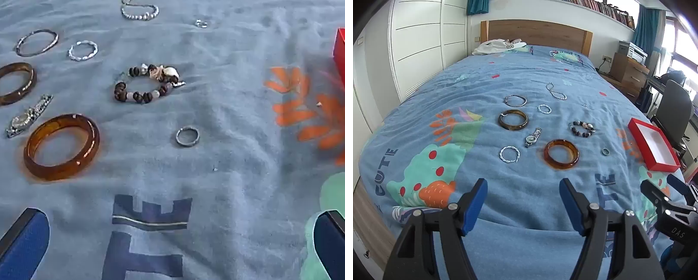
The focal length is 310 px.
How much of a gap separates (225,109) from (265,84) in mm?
58

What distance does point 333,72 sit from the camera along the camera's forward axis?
32.1 centimetres

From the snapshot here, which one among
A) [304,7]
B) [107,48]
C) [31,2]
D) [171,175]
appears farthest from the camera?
[31,2]

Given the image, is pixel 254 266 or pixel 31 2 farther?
pixel 31 2

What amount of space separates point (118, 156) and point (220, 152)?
86 millimetres

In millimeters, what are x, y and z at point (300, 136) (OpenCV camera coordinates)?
(114, -2, 264)

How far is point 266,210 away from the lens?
22.1 cm

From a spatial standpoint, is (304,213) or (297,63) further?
(297,63)

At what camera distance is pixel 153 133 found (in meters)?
0.28

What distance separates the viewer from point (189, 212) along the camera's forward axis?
0.23m

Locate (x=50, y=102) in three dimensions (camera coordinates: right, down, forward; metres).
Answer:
(-0.136, -0.040, 0.329)

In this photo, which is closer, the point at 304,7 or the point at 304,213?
the point at 304,213

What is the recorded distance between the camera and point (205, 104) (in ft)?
0.96

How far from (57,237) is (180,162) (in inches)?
4.53

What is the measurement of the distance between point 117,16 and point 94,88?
17.6 cm

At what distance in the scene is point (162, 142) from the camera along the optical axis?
10.71 inches

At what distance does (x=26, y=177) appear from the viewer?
0.850 ft

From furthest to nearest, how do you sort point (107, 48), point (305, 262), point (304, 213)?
point (107, 48)
point (304, 213)
point (305, 262)

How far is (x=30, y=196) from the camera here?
0.798 feet

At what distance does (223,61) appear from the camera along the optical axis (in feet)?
1.12

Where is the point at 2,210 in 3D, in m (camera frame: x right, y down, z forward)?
(-0.143, 0.061, 0.232)

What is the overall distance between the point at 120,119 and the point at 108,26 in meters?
0.20

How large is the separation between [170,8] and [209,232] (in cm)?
36.4
